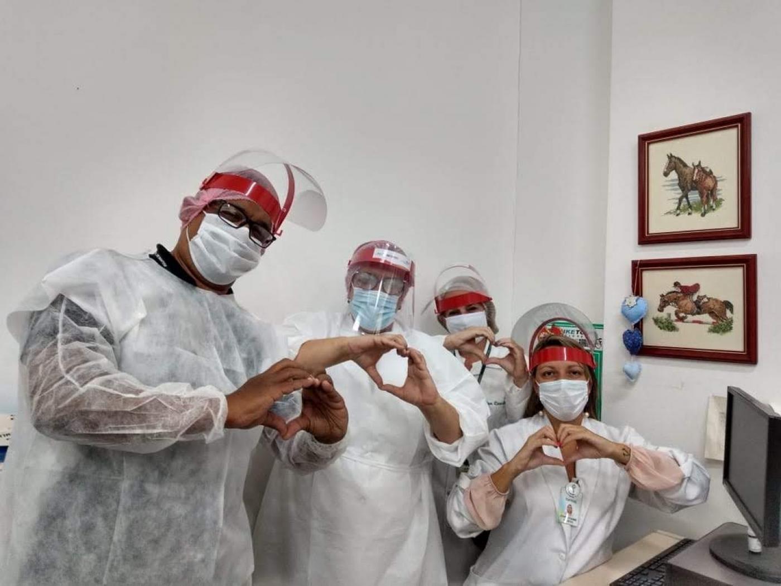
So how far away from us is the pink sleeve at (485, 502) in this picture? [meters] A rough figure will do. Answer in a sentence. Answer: Measured from the camera, the pink sleeve at (485, 502) is 1.5 m away.
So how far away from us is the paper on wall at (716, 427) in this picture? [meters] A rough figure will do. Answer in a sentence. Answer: Measured from the camera, the paper on wall at (716, 427) is 1.8 m away.
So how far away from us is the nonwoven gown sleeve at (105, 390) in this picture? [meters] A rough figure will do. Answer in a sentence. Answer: Measured from the camera, the nonwoven gown sleeve at (105, 390) is 1.0 m away.
